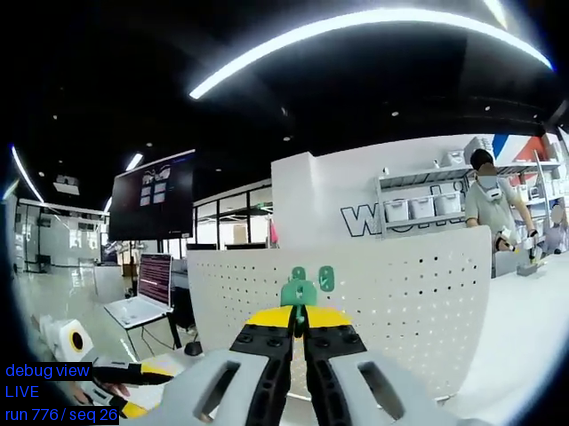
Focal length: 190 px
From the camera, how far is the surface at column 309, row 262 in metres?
0.32 m
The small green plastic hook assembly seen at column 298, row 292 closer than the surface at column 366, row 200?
yes
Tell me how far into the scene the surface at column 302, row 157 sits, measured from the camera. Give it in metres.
2.98 m
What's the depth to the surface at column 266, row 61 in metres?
1.49 m
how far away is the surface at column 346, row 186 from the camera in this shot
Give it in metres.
2.81 m
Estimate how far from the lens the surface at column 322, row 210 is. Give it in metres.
2.92 m
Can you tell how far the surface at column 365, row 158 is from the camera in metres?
2.70 m
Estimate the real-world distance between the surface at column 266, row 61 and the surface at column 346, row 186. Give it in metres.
2.09 m
